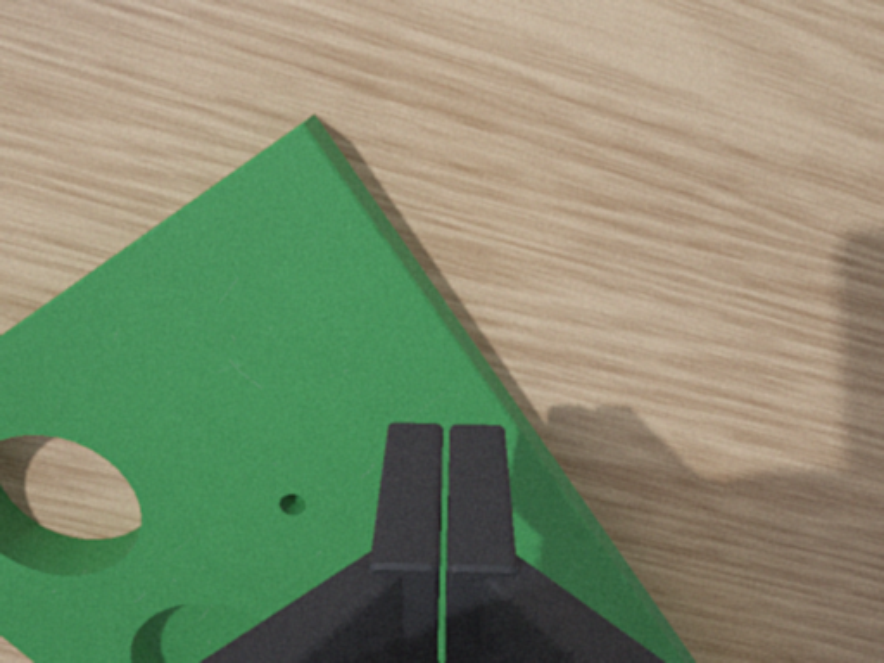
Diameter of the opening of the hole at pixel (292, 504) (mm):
6
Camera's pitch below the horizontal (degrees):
66
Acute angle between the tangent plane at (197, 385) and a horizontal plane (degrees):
0
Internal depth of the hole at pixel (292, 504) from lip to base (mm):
5
